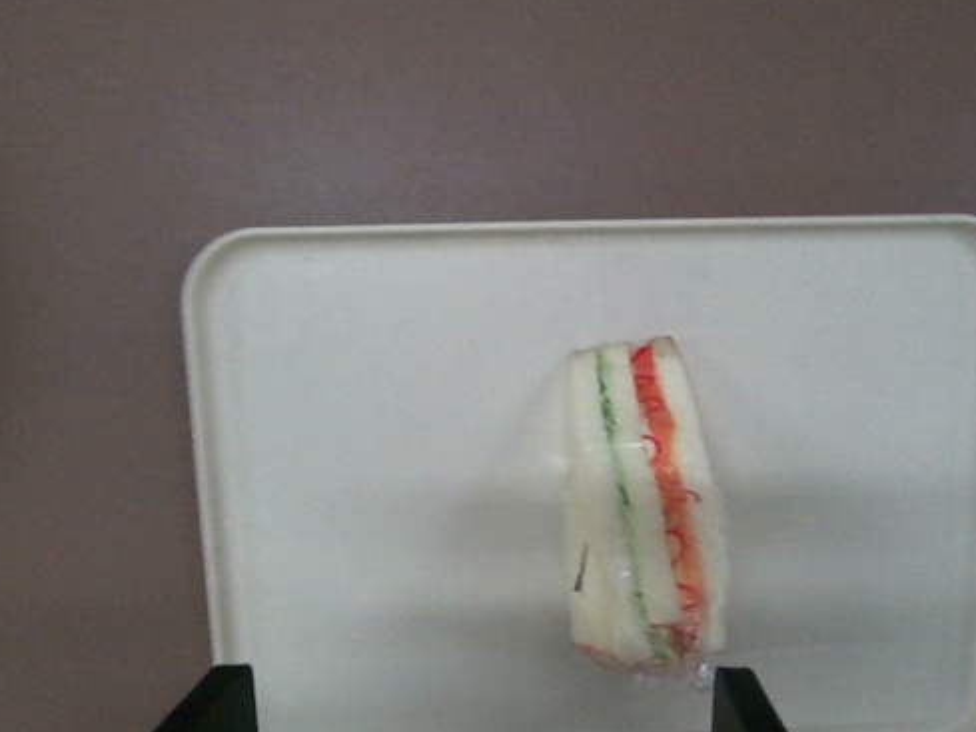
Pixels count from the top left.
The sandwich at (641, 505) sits 15 cm from the gripper's fingertips.
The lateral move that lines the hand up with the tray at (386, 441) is 6 cm left.
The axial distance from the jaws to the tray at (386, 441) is 20 cm.
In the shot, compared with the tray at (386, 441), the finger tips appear lower.
